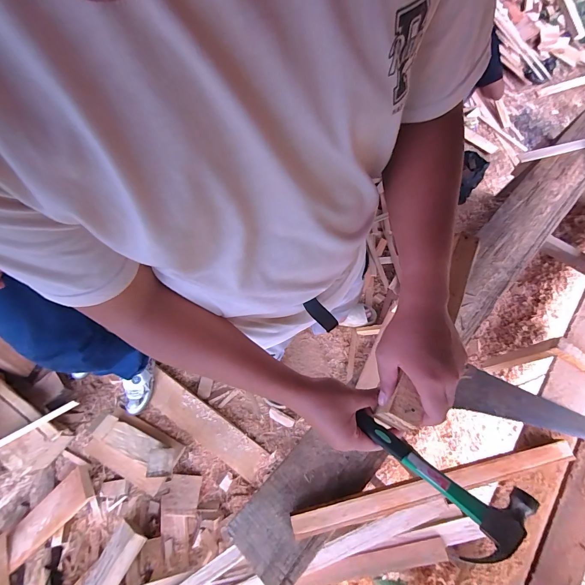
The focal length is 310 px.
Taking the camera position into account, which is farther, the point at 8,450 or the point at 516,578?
the point at 8,450

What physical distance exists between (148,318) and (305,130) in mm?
277

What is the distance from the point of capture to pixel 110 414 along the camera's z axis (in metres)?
1.17

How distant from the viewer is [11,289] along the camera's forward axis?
2.313 feet

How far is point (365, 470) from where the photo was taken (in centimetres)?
63.9

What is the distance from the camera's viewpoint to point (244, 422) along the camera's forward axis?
3.967 ft

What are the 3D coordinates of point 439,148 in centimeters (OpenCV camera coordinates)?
(17.7, -17.3, 37.0)

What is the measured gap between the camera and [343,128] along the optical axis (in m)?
0.23

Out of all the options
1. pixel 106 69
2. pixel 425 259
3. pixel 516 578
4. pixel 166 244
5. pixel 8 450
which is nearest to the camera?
pixel 106 69

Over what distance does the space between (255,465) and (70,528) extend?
0.66 metres

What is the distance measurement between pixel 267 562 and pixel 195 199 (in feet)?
2.18

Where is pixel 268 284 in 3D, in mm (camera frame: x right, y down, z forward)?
(-28, -10, 350)

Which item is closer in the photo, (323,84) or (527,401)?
(323,84)

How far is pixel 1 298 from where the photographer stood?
68.9 cm

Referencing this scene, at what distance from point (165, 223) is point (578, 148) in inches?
53.18

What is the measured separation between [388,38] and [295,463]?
68.4cm

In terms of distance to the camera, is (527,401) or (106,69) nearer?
(106,69)

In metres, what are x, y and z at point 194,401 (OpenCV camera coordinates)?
(-0.385, 0.429, 1.203)

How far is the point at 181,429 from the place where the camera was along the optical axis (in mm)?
1163

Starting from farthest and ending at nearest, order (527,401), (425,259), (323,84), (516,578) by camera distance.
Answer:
(527,401), (516,578), (425,259), (323,84)

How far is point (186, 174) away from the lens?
21.4cm

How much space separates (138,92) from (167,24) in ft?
0.12

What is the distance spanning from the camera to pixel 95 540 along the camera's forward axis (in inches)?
40.87
